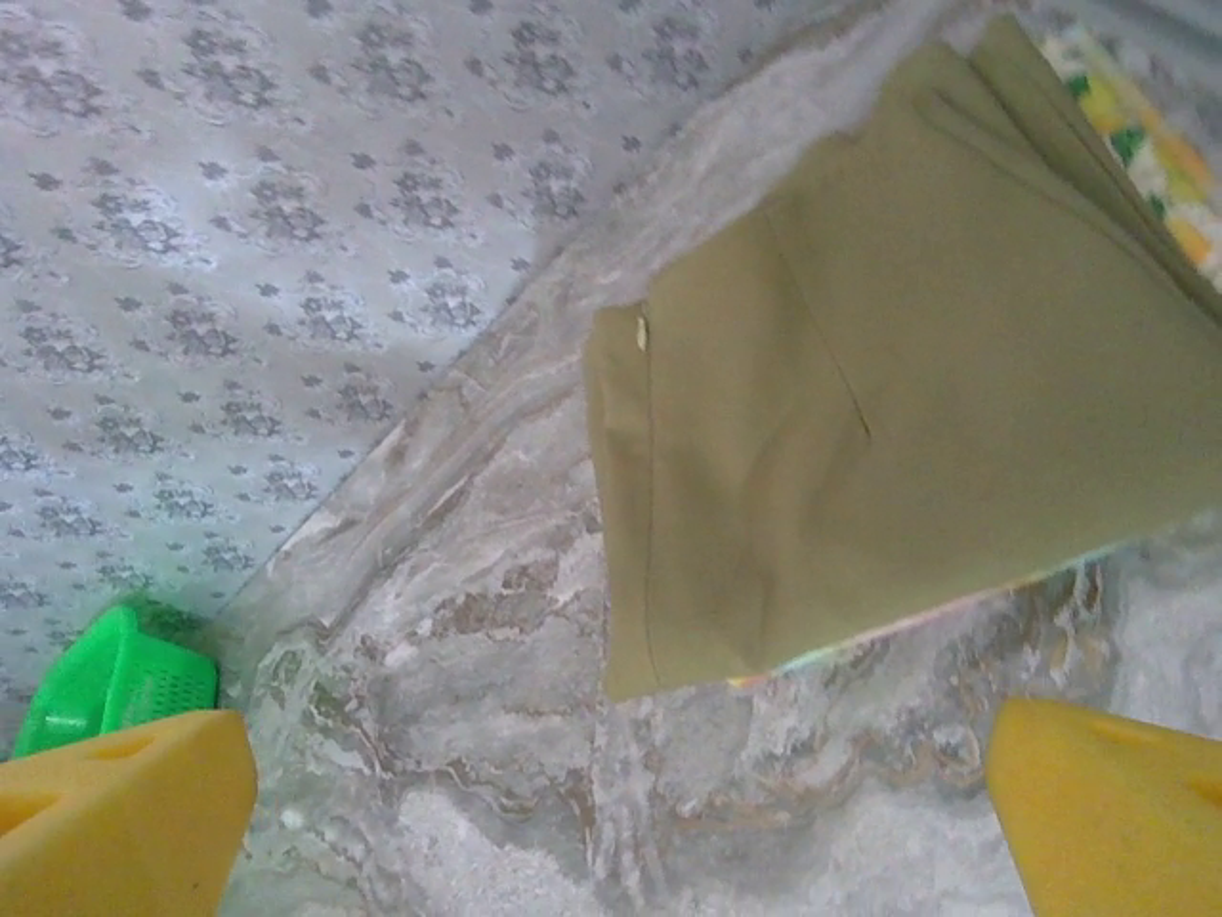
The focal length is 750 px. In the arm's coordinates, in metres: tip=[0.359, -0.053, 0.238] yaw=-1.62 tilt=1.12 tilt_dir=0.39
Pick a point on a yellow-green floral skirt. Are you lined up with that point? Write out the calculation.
Yellow-green floral skirt: at (1146, 153)
Spot straight below the gripper: (1075, 815)
Gap right in the image: about 0.089 m
Gap up in the image: about 0.196 m
Image right, in the arm's axes = (cos(yaw), sin(yaw)) = (cos(-1.62), sin(-1.62)) = (-0.049, -0.999)
Image up, in the arm's axes = (-sin(yaw), cos(yaw)) = (0.999, -0.049)
Move = gap right * image right + gap up * image up = 0.089 * (-0.049, -0.999) + 0.196 * (0.999, -0.049) = (0.191, -0.099) m
Goal = tip + move = (0.359, -0.053) + (0.191, -0.099) = (0.550, -0.152) m
Distance to move = sqrt(0.191^2 + (-0.099)^2) = 0.215 m
Lined up (within 0.02 m)? 0.215 >= 0.02, so no
